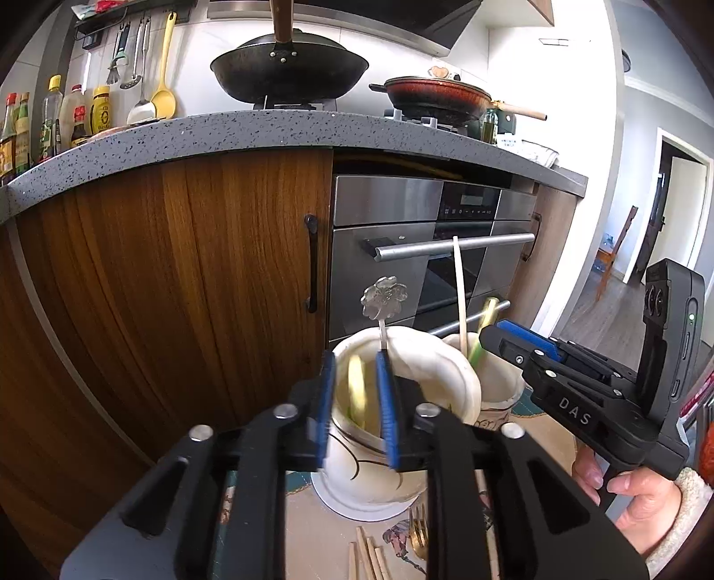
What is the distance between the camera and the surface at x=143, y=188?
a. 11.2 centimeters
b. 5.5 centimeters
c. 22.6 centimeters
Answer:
c
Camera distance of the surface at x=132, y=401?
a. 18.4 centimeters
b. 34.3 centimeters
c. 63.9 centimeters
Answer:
b
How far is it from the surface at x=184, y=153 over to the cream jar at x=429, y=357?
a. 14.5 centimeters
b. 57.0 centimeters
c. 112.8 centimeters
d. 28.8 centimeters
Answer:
d
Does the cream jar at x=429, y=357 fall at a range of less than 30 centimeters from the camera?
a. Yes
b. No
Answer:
a
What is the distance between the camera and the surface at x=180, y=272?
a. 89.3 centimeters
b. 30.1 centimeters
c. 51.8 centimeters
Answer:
b
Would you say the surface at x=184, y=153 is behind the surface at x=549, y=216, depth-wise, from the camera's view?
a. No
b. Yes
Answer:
a
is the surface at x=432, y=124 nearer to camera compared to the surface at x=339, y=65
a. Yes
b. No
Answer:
b
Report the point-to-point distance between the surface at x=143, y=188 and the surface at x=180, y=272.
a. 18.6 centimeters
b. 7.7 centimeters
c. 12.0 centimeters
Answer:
c
